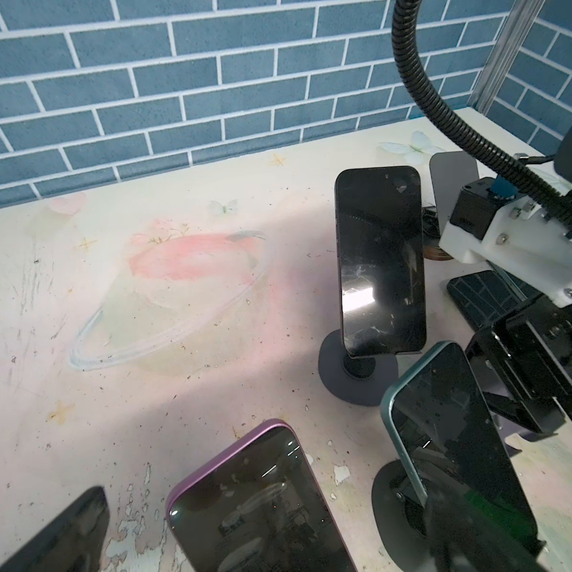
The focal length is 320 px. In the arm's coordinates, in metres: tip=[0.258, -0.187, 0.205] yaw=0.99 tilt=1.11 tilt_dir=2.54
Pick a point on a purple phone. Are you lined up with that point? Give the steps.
Purple phone: at (253, 505)
Going straight down, the gripper lands at: (253, 527)
Error right in the picture ≈ 0.000 m
Error up in the picture ≈ 0.009 m
Picture right, in the arm's axes = (cos(yaw), sin(yaw)) = (cos(0.99), sin(0.99)) = (0.549, 0.836)
Picture up, in the arm's axes = (-sin(yaw), cos(yaw)) = (-0.836, 0.549)
Move = error right × picture right + error up × picture up = 0.000 × (0.549, 0.836) + 0.009 × (-0.836, 0.549) = (-0.008, 0.005) m
New position = tip + move = (0.258, -0.187) + (-0.008, 0.005) = (0.250, -0.182) m
Length of the move = √((-0.008)² + 0.005²) = 0.009 m
Lined up (within 0.02 m)? 0.009 < 0.02, so yes
